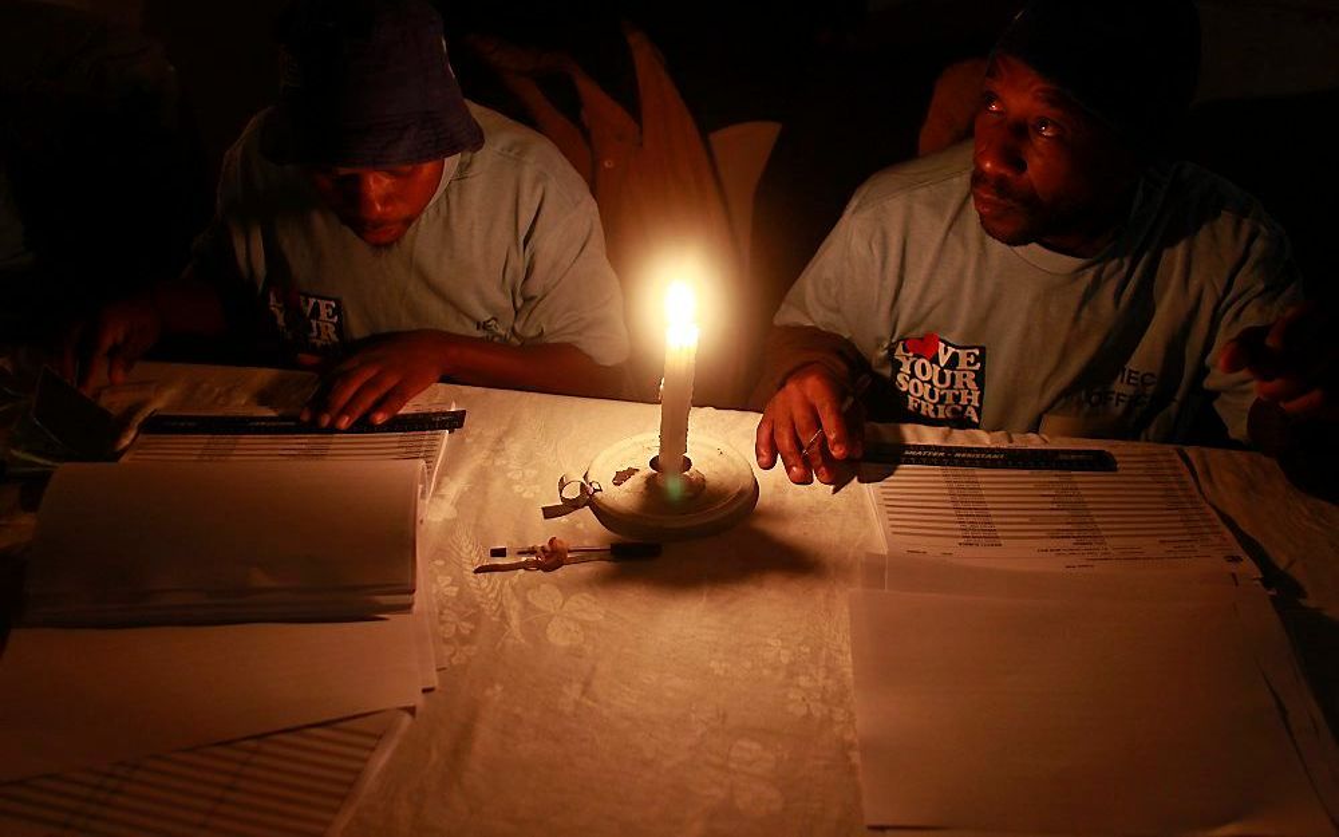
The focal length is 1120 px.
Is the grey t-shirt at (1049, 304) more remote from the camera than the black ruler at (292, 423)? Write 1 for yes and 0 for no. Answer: 1
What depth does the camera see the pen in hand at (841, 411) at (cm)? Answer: Approximately 101.5 centimeters.
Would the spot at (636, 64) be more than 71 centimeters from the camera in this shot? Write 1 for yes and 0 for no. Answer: 1
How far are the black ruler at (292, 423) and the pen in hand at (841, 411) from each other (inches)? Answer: Approximately 19.8 inches.
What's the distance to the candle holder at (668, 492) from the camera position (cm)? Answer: Approximately 92.0 centimeters.
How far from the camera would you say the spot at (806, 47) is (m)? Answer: Approximately 1.611 meters.
